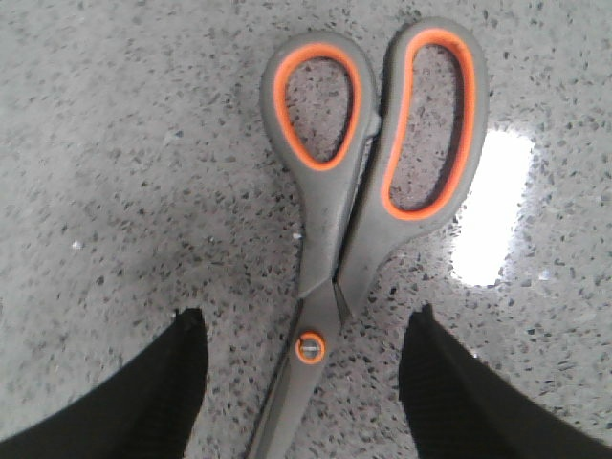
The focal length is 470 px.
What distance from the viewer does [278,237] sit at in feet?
0.585

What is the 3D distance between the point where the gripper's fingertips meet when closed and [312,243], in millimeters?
55

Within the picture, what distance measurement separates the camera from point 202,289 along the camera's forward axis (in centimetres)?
18.2

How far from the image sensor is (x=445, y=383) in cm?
8.7

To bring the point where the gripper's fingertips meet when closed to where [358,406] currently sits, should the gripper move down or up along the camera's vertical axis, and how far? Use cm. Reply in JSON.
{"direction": "down", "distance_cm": 4.0}

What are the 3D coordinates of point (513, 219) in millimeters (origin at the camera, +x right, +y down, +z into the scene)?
(73, 3, 167)

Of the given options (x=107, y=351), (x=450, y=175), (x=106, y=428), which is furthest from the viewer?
(x=107, y=351)

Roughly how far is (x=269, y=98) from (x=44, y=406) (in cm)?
15.2

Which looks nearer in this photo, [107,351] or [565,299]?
[565,299]

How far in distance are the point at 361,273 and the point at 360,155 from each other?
42 millimetres

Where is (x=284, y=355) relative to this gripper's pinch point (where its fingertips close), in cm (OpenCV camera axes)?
(-0.8, 2.1, 6.1)

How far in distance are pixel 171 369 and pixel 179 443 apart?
1.8 cm

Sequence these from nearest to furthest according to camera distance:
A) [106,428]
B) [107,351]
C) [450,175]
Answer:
[106,428] → [450,175] → [107,351]

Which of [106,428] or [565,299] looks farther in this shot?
[565,299]

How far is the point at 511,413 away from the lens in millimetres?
74

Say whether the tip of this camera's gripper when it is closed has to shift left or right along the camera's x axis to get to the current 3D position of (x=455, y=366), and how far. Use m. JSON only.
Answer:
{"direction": "right", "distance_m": 0.028}

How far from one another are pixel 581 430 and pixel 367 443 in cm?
7.5

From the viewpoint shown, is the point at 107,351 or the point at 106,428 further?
the point at 107,351

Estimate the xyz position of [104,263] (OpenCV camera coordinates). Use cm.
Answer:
(-7.9, 2.1, 18.6)

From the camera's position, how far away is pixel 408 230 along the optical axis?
0.533ft

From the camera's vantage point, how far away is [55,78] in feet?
0.614

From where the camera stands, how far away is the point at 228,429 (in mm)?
182

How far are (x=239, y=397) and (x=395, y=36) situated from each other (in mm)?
146

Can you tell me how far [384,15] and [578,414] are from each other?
15.6cm

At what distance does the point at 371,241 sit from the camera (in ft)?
0.539

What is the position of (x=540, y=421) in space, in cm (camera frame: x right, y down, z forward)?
(3.5, 3.2, 7.2)

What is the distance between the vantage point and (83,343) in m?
0.188
